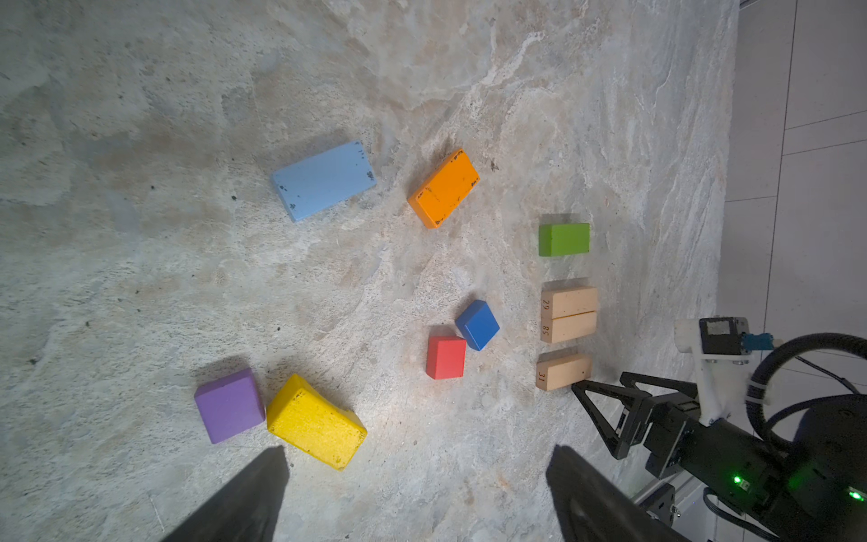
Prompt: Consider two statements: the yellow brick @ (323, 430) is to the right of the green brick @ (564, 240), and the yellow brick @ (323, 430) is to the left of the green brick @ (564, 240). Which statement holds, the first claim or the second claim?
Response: The second claim

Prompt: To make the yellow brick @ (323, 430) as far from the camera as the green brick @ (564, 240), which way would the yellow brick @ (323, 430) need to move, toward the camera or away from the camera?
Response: Away from the camera

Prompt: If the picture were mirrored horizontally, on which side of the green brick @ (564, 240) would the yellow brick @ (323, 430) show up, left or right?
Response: Right

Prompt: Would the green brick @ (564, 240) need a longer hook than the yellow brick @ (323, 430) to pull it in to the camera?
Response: Yes

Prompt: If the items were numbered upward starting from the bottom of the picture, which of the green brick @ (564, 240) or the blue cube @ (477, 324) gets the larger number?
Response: The green brick

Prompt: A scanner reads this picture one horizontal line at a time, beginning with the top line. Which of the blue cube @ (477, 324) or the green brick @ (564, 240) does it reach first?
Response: The green brick

